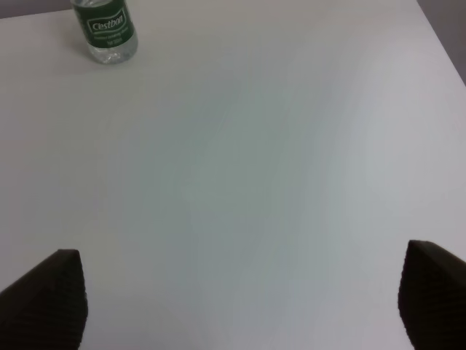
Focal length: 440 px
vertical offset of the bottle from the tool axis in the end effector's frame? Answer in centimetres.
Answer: up 3.3 centimeters
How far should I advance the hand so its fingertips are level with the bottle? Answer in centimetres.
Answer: approximately 37.6 centimeters
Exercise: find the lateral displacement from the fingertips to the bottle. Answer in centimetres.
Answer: left 12.0 centimeters
